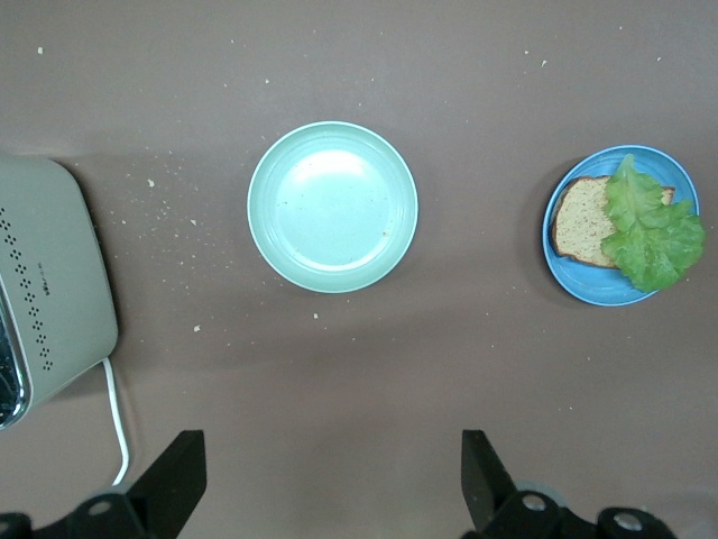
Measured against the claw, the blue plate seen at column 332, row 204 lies left.
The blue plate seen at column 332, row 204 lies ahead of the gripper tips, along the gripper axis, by 37.0 centimeters.
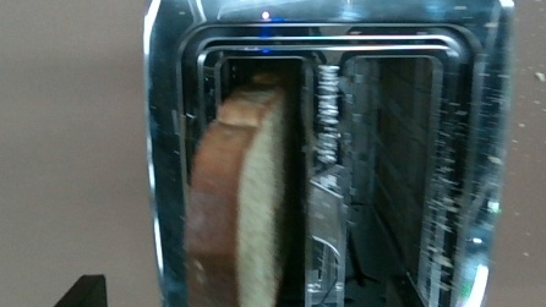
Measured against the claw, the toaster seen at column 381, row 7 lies right.
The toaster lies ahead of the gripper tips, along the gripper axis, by 2.3 centimeters.
